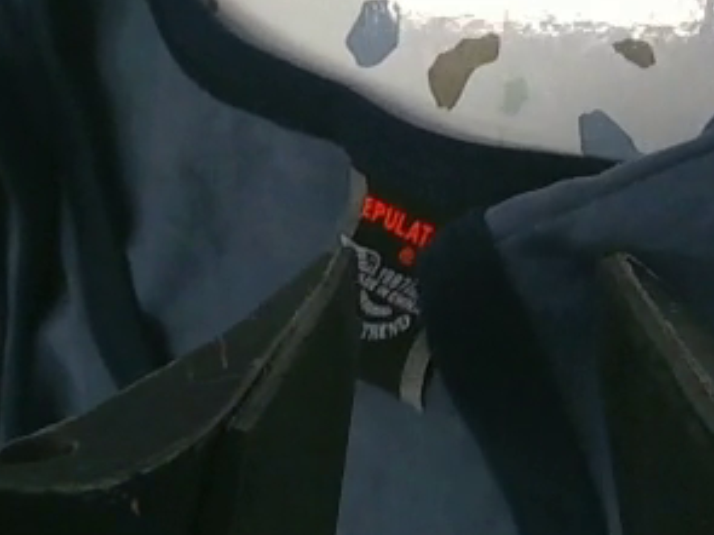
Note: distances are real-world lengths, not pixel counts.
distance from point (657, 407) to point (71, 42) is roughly 18.6 centimetres
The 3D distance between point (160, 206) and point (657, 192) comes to 13.3 centimetres.
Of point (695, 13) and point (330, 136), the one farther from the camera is point (330, 136).
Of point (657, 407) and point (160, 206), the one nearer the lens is point (657, 407).
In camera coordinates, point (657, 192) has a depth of 14.8 centimetres.
